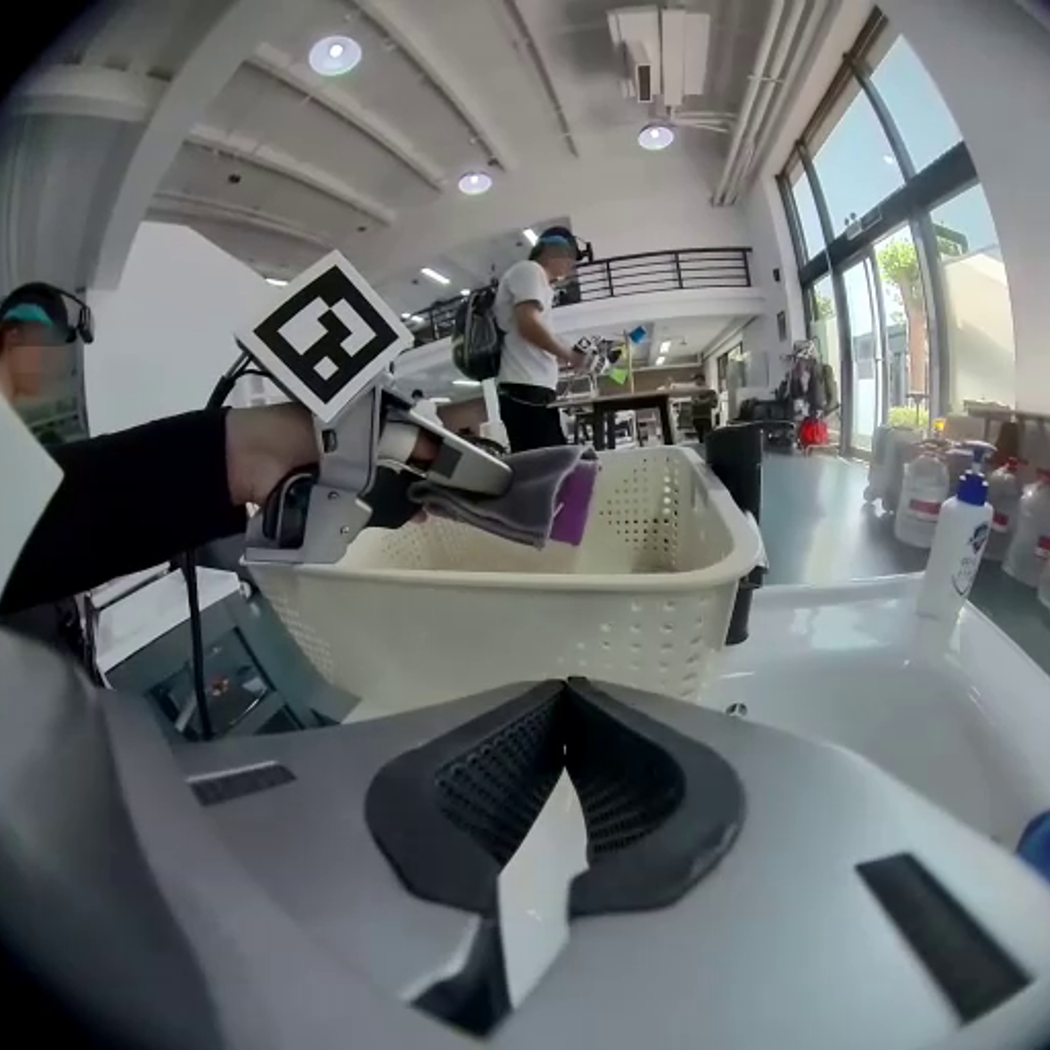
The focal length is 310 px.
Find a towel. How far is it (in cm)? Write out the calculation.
Location: (546, 501)
Edge pixels: (419, 504), (591, 494)
Size in the image = √((591 - 419)² + (504 - 494)²) = 172 px
Actual size ≈ 13.3 cm
Distance = focal length · actual size / size in the image = 310 · 13.3 / 172 = 24.0 cm
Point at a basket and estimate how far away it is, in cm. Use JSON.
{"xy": [431, 610], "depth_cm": 12.9}
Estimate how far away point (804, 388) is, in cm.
309.6
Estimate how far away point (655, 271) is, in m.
4.213
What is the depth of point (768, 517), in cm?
178.7
